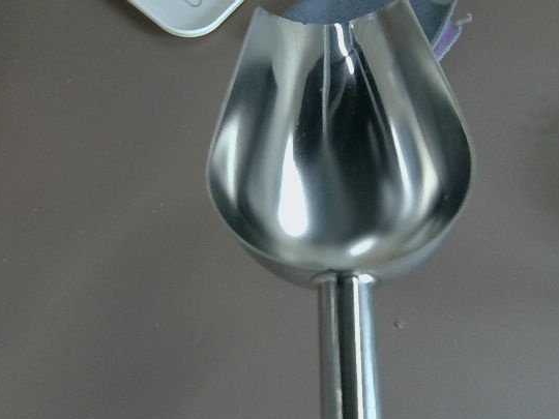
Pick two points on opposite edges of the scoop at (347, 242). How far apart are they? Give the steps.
Physical size ~ 6.4 cm
Edges: (217, 208), (419, 262)
Size in the image = sqrt((419 - 217)**2 + (262 - 208)**2) = 209 px
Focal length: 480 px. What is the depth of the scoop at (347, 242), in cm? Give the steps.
Depth = focal length * physical size / size in the image = 480 * 6.4 / 209 = 14.7 cm
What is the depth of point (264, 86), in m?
0.151
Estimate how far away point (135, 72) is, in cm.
39.7
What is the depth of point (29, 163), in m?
0.375
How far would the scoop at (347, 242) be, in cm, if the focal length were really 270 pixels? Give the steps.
Depth = focal length * physical size / size in the image = 270 * 6.4 / 209 = 8.3 cm
